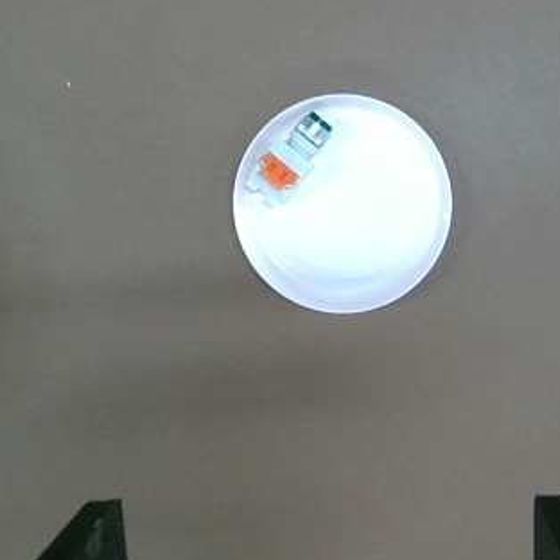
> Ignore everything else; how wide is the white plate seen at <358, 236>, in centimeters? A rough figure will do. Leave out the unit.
18
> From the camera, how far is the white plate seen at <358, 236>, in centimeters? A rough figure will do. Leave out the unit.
60
